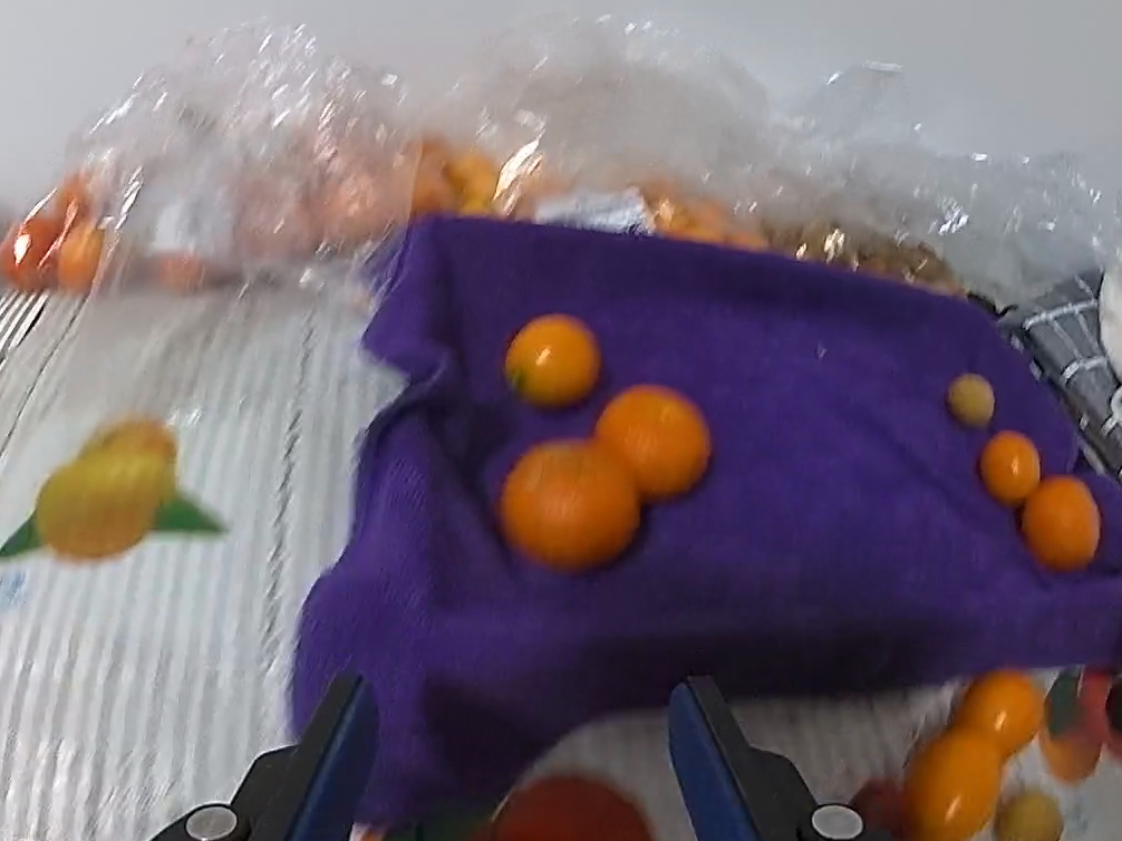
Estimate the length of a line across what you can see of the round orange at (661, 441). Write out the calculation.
True size ≈ 3.9 cm
Opposite edges: (621, 393), (695, 483)
Size in pixels = √((695 − 621)² + (483 − 393)²) = 117 px
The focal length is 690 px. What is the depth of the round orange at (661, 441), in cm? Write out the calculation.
Depth = focal length × true size / size in pixels = 690 × 3.9 / 117 = 23.0 cm
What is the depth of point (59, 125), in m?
0.312
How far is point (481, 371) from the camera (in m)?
0.264
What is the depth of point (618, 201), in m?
0.324
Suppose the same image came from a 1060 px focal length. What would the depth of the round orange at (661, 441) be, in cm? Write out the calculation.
Depth = focal length × true size / size in pixels = 1060 × 3.9 / 117 = 35.3 cm
